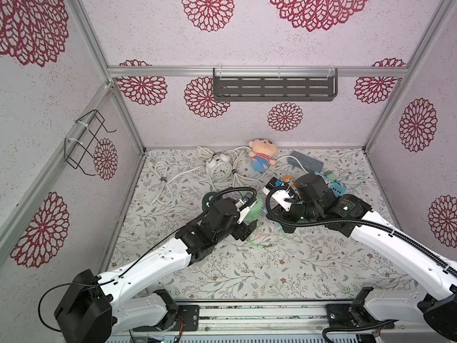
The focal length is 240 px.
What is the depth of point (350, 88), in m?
1.029
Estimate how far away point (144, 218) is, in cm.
98.4
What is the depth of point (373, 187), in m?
1.088
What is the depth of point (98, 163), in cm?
92.5
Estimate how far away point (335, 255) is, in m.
0.891
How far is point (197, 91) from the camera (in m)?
1.038
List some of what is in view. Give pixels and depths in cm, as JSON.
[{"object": "plush boy doll", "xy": [261, 151], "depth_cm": 112.4}]
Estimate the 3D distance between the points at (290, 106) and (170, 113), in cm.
56.1
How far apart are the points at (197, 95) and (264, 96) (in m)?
0.307
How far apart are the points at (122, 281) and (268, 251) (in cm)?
56.1
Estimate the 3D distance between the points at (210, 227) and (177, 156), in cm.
70.2
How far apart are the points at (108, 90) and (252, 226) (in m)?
0.769
